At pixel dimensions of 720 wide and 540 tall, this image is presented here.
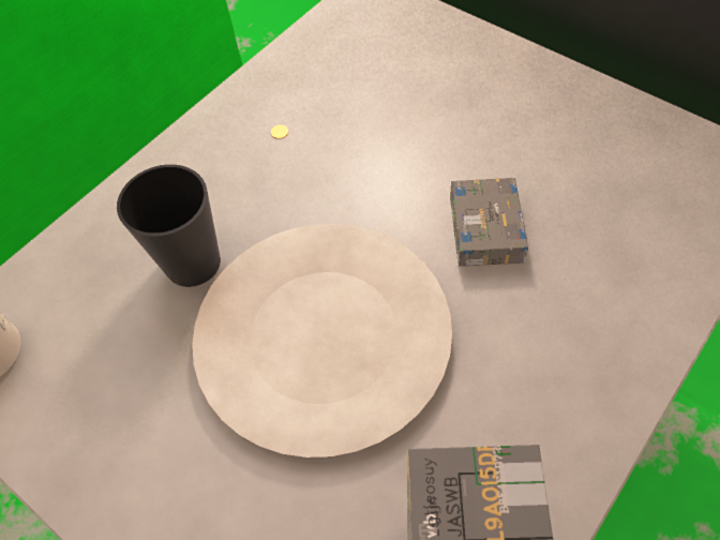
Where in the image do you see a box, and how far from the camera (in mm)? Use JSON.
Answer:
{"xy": [488, 222], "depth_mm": 672}

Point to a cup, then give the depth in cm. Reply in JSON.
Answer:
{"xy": [167, 210], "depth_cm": 67.0}

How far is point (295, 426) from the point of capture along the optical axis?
0.591 meters

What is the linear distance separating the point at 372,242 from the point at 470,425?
0.201 meters

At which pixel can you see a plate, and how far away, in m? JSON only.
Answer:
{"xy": [321, 340], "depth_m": 0.641}

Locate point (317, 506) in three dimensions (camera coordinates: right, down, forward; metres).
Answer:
(-0.034, 0.191, 0.566)

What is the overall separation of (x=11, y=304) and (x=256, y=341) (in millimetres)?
248

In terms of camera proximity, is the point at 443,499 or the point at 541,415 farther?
the point at 541,415

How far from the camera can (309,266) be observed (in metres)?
0.682

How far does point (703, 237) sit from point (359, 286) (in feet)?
1.128

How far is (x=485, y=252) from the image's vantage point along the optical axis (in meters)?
0.659

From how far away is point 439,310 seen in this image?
0.639m

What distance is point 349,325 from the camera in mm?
648

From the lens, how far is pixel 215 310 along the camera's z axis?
65.4 cm

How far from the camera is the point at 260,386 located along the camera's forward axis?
2.028 feet

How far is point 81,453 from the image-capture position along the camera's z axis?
60.1 centimetres

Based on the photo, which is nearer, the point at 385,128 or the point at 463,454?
the point at 463,454

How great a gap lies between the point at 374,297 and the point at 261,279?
110mm

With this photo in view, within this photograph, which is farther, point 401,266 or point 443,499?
point 401,266

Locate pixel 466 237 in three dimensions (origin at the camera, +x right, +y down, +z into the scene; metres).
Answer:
(0.102, -0.031, 0.664)
